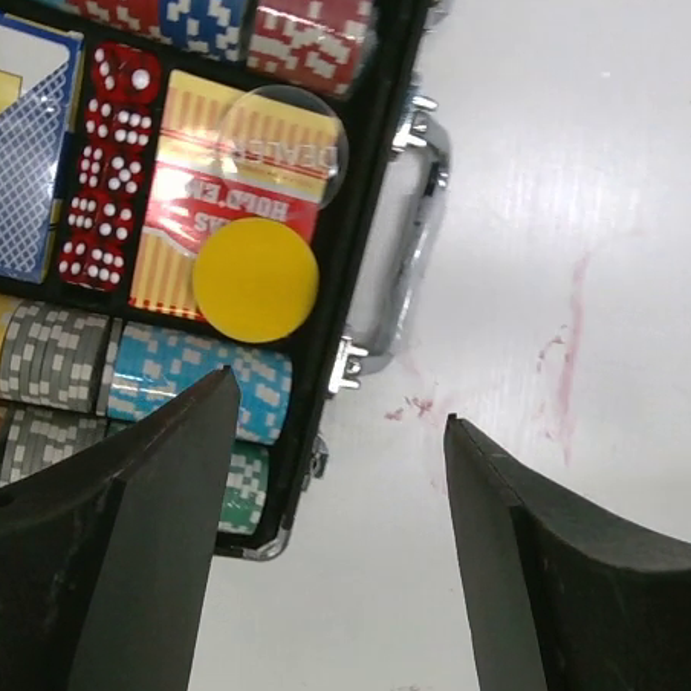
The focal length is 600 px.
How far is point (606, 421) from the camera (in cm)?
32.9
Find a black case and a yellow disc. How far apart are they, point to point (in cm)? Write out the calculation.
Black case: at (372, 112), depth ≈ 22.7 cm
Yellow disc: at (256, 272), depth ≈ 23.8 cm
Gap across the image ≈ 7.5 cm
Depth gap = 23.8 - 22.7 = 1.1 cm
Total distance = √(gap across the image² + depth gap²) = √(7.5² + 1.1²) = 7.6 cm
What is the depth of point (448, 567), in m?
0.333
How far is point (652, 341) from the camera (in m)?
0.322
